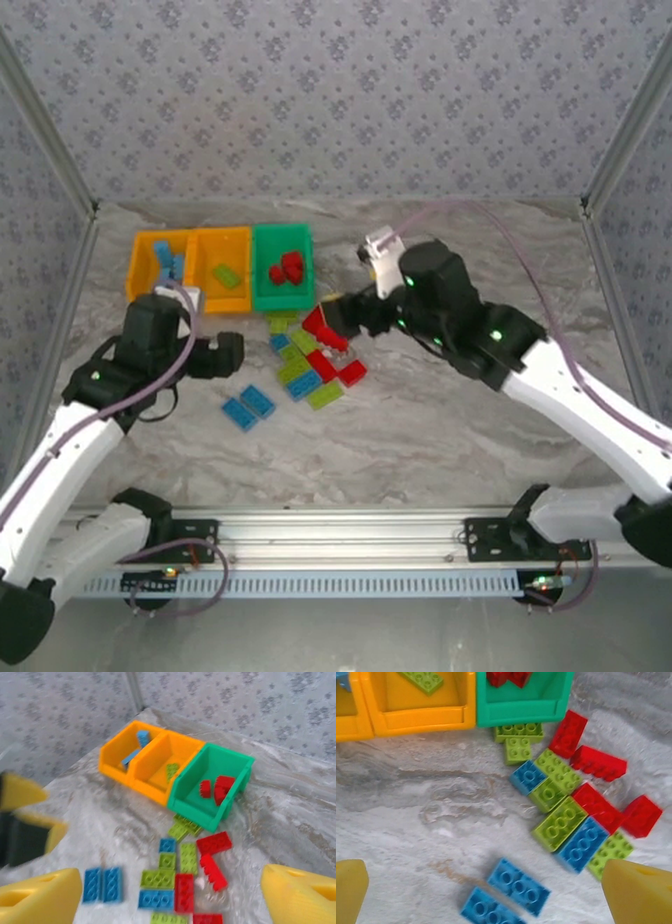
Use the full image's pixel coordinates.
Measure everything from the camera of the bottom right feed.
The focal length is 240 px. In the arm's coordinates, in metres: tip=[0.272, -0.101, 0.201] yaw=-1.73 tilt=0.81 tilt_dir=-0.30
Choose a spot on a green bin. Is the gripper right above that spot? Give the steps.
Green bin: pixel (523, 710)
Going straight down, the gripper lands at: (460, 872)
Gap right in the image ≈ 0.072 m
Gap up in the image ≈ 0.192 m
Image right, in the arm's axes = (cos(yaw), sin(yaw)) = (cos(-1.73), sin(-1.73)) = (-0.159, -0.987)
Image up, in the arm's axes = (-sin(yaw), cos(yaw)) = (0.987, -0.159)
Move = gap right × image right + gap up × image up = 0.072 × (-0.159, -0.987) + 0.192 × (0.987, -0.159) = (0.178, -0.102) m
Target = tip + move = (0.272, -0.101) + (0.178, -0.102) = (0.450, -0.203) m
Length of the move = √(0.178² + (-0.102)²) = 0.205 m
Lined up (within 0.02 m)? 0.205 ≥ 0.02, so no
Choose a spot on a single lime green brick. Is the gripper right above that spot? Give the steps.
Single lime green brick: pixel (419, 674)
Going straight down, the gripper lands at: (460, 872)
Gap right in the image ≈ -0.067 m
Gap up in the image ≈ 0.257 m
Image right, in the arm's axes = (cos(yaw), sin(yaw)) = (cos(-1.73), sin(-1.73)) = (-0.159, -0.987)
Image up, in the arm's axes = (-sin(yaw), cos(yaw)) = (0.987, -0.159)
Move = gap right × image right + gap up × image up = -0.067 × (-0.159, -0.987) + 0.257 × (0.987, -0.159) = (0.264, 0.025) m
Target = tip + move = (0.272, -0.101) + (0.264, 0.025) = (0.536, -0.076) m
Length of the move = √(0.264² + 0.025²) = 0.265 m
Lined up (within 0.02 m)? 0.265 ≥ 0.02, so no
